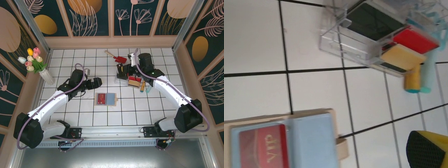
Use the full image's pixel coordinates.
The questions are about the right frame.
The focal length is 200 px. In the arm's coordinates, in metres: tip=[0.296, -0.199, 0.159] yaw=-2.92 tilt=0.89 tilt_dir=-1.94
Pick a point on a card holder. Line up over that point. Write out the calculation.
Card holder: at (315, 147)
Where the gripper would land: (230, 125)
Error right in the image ≈ 0.103 m
Error up in the image ≈ -0.027 m
Image right, in the arm's axes = (cos(yaw), sin(yaw)) = (cos(-2.92), sin(-2.92)) = (-0.976, -0.220)
Image up, in the arm's axes = (-sin(yaw), cos(yaw)) = (0.220, -0.976)
Move = error right * image right + error up * image up = 0.103 * (-0.976, -0.220) + (-0.027) * (0.220, -0.976) = (-0.106, 0.004) m
Goal = tip + move = (0.296, -0.199) + (-0.106, 0.004) = (0.190, -0.195) m
Length of the move = sqrt((-0.106)^2 + 0.004^2) = 0.106 m
Lined up before the move (within 0.02 m)? 0.106 >= 0.02, so no
